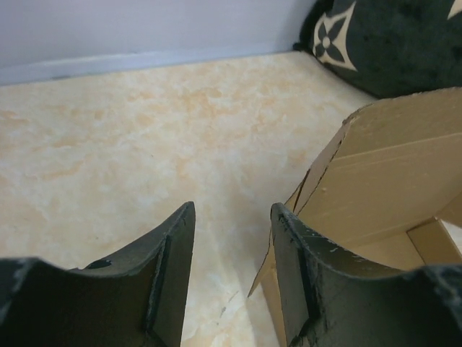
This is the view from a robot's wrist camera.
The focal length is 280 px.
* **lateral gap to the paper box at pixel (379, 191):** 138 millimeters right
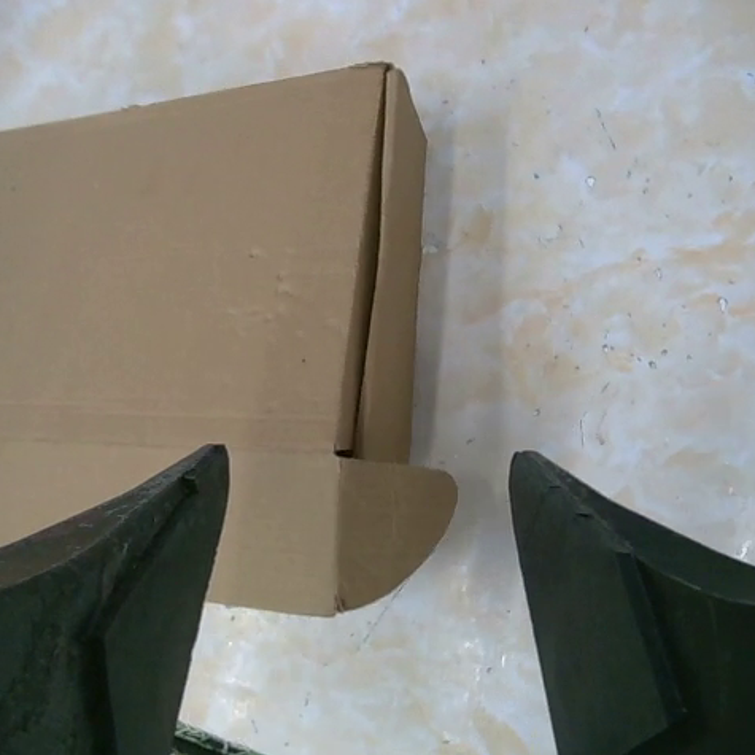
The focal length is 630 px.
* **lateral gap to the paper box at pixel (175, 277):** 86 millimeters left
